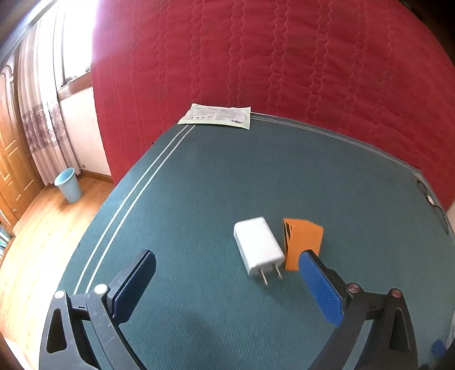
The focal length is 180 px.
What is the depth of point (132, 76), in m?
0.367
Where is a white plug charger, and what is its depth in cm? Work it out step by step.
Pixel: (261, 253)
Opposite edges: (241, 257), (278, 244)
Apparent size = sqrt((278 - 241)^2 + (257 - 244)^2) = 39 px
Real size ≈ 3.0 cm
Distance from the camera = focal length * real size / apparent size = 180 * 3.0 / 39 = 13.8 cm
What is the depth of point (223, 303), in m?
0.119
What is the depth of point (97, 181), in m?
1.285
